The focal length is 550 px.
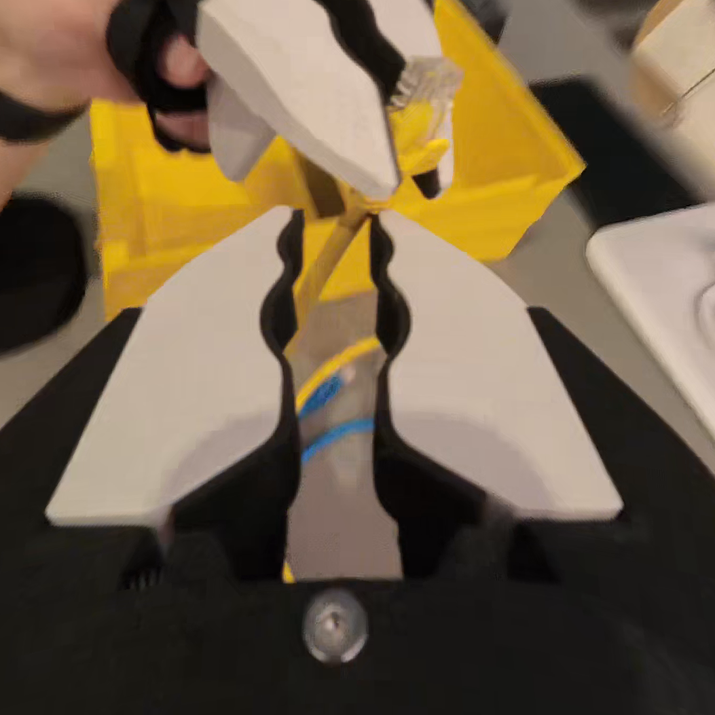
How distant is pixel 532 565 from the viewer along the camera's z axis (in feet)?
0.224

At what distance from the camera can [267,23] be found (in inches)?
4.08

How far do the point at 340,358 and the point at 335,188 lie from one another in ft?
0.457

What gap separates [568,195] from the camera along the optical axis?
0.454m

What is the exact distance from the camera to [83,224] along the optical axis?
0.392 meters

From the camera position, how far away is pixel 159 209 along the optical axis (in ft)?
1.312

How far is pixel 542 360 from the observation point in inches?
3.42

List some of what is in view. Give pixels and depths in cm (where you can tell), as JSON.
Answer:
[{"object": "yellow bin", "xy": [503, 142], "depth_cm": 38.1}, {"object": "plug", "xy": [429, 85], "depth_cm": 10.3}, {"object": "yellow cord", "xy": [326, 262]}]

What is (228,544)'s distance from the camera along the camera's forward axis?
0.079 meters

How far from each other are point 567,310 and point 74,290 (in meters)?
0.345

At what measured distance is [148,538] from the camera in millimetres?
68

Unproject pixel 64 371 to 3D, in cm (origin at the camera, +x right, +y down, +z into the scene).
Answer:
(-4.4, 0.1, 8.4)

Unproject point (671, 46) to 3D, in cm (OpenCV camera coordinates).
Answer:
(18.8, -18.7, 30.0)
